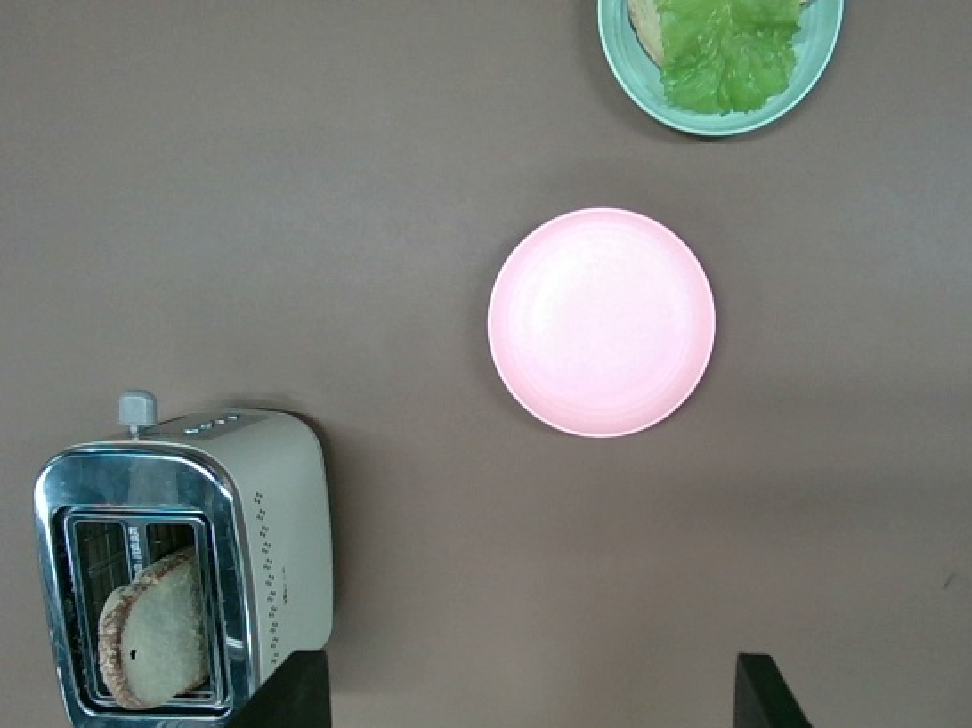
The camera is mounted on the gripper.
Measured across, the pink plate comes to 20.1cm.
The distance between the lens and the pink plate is 62.5cm.
